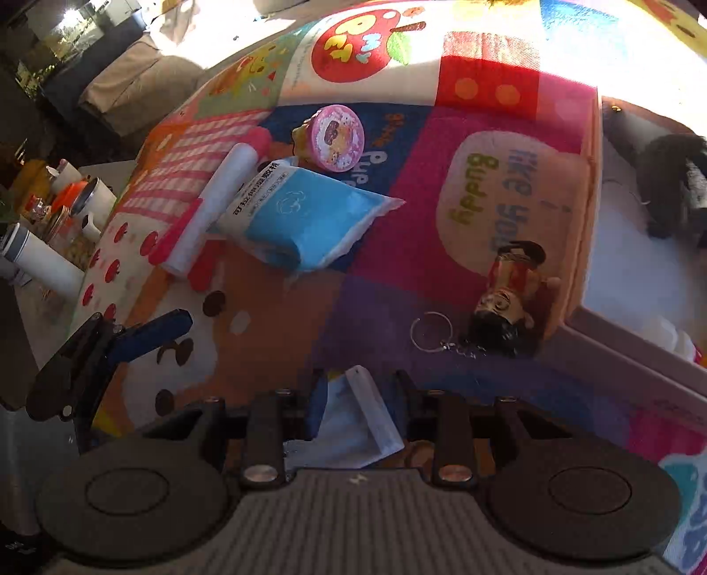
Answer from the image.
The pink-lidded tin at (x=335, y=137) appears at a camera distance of 23.2 cm.
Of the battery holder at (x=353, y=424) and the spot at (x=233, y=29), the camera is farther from the spot at (x=233, y=29).
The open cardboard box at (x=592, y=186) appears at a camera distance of 12.8 cm.
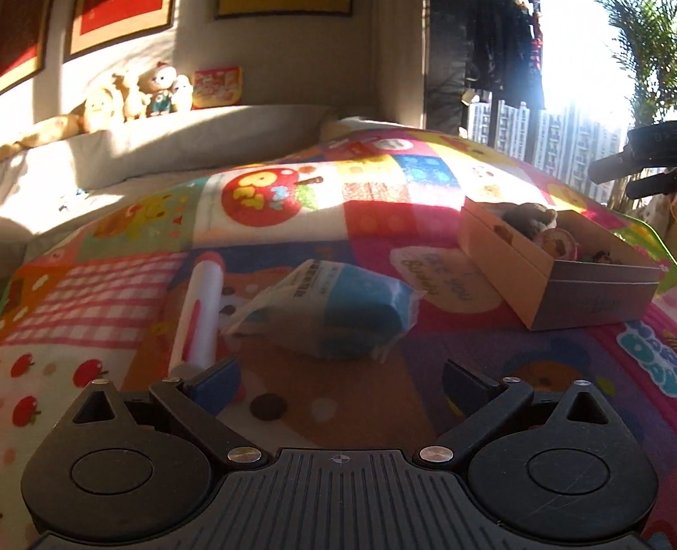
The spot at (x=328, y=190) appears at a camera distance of 43.7 cm.
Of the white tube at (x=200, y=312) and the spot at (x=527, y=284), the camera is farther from the spot at (x=527, y=284).
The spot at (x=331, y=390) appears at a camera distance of 19.3 cm.
